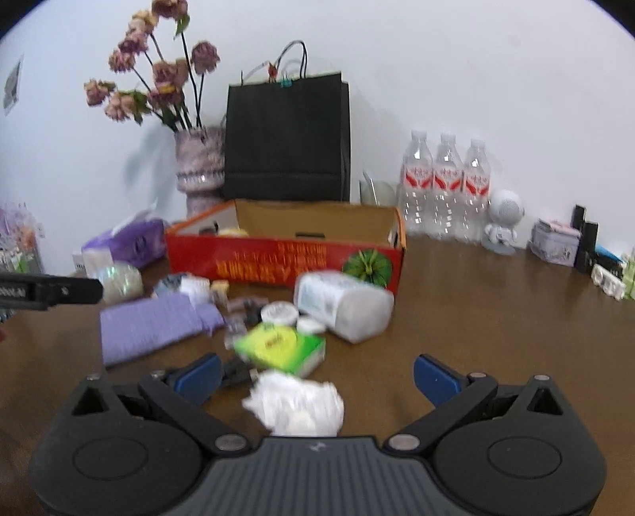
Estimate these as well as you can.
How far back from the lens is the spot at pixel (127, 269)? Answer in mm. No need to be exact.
335 mm

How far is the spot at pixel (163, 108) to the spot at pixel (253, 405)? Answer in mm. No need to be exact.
668 mm

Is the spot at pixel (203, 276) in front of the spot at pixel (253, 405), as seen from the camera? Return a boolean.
false

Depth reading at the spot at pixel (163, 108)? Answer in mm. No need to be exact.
517 mm

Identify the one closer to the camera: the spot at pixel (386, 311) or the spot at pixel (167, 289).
the spot at pixel (386, 311)

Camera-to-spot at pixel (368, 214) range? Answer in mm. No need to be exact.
528 mm

